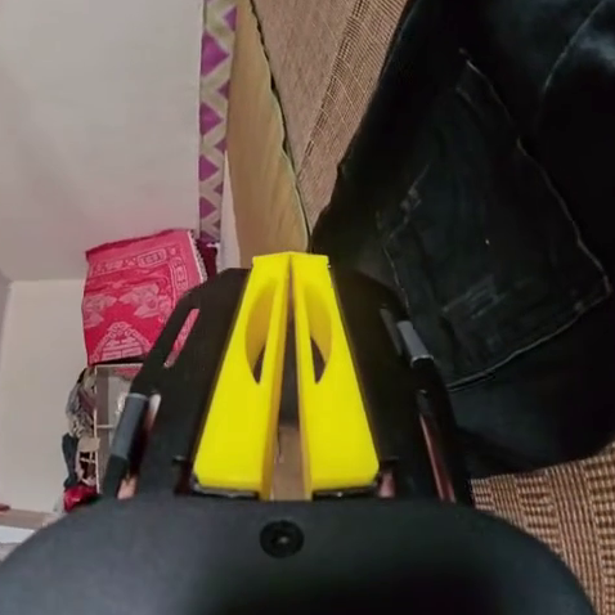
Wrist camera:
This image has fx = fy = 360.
Q1. Compute the depth of the point at x=166, y=67 in camera coordinates. Report lengths in feet.
A1. 4.3 ft

Q2. If I drew a straight line from the point at x=46, y=218 to the point at x=166, y=67, how long would it be in feet?
A2. 5.1 ft

Q3. How far are the point at x=445, y=300 and the point at x=156, y=149 from each other in feet?
A3. 6.5 ft

Q4. how far between the point at x=203, y=219 and the point at x=115, y=126
Report lengths in feet.
A4. 3.2 ft

